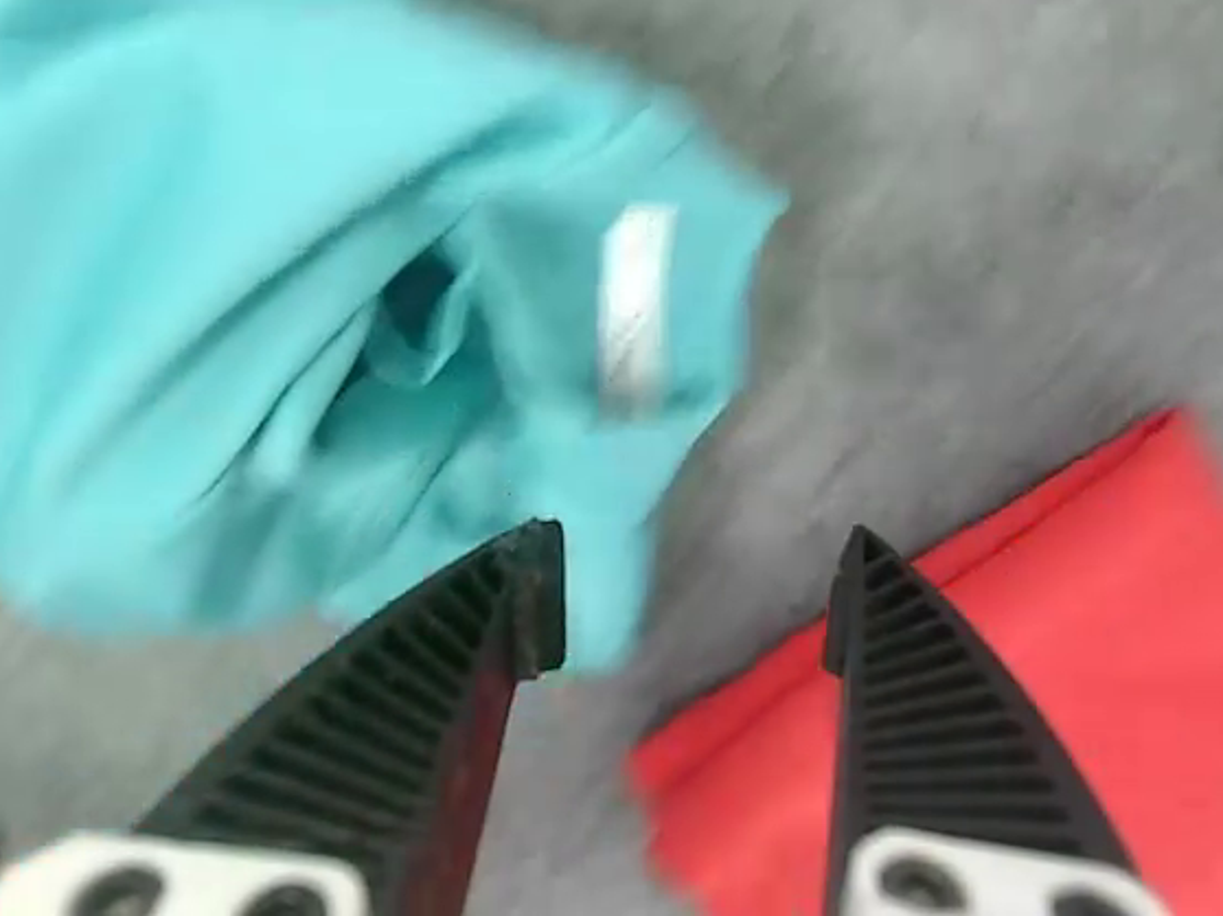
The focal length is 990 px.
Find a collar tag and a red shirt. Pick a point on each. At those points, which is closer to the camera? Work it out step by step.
Collar tag: at (632, 299), depth ~ 21.1 cm
Red shirt: at (1173, 680), depth ~ 24.7 cm
Compare the depths: 21.1 < 24.7
Closer to the camera: collar tag
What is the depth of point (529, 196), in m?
0.193
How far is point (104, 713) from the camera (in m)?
0.247
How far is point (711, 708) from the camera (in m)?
0.249
